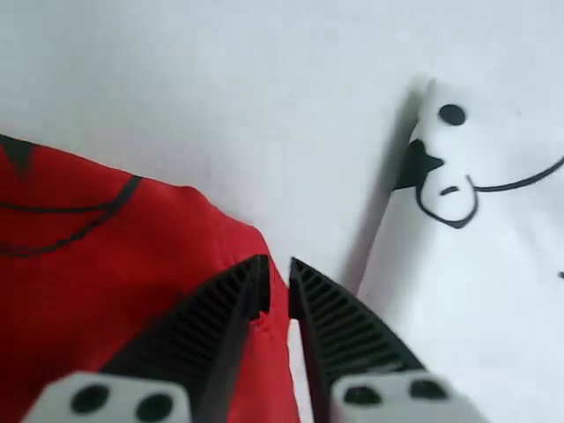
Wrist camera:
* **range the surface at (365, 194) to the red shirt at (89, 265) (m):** 0.113
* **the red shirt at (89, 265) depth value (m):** 0.139
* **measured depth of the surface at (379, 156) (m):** 0.177
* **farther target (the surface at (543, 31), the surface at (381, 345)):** surface at (543, 31)
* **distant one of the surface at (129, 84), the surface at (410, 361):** surface at (129, 84)
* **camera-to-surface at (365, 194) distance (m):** 0.176
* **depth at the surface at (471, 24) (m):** 0.182
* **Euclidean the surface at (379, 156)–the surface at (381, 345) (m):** 0.103
